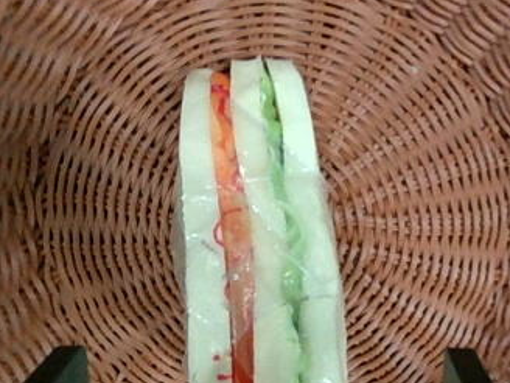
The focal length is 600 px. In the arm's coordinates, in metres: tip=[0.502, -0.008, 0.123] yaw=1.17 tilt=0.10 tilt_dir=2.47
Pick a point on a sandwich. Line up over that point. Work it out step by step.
Sandwich: pixel (257, 279)
Spot straight below the gripper: (272, 338)
Error right in the image ≈ -0.005 m
Error up in the image ≈ 0.014 m
Image right, in the arm's axes = (cos(yaw), sin(yaw)) = (cos(1.17), sin(1.17)) = (0.390, 0.921)
Image up, in the arm's axes = (-sin(yaw), cos(yaw)) = (-0.921, 0.390)
Move = error right · image right + error up · image up = -0.005 · (0.390, 0.921) + 0.014 · (-0.921, 0.390) = (-0.015, 0.001) m
New position = tip + move = (0.502, -0.008) + (-0.015, 0.001) = (0.487, -0.007) m
Distance to move = √((-0.015)² + 0.001²) = 0.015 m
Lined up already (within 0.02 m)? 0.015 < 0.02, so yes
